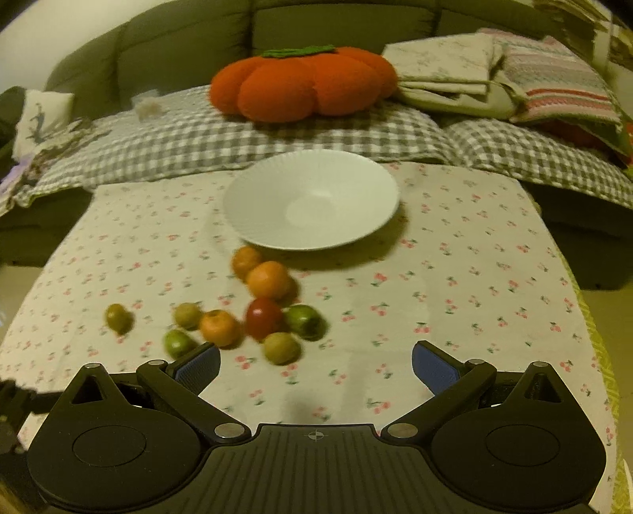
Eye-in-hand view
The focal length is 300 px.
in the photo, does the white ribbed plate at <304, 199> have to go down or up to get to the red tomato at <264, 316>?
down
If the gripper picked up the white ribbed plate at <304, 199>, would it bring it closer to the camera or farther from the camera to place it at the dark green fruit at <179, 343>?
closer
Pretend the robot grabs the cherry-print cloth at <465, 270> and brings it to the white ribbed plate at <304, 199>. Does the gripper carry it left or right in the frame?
left
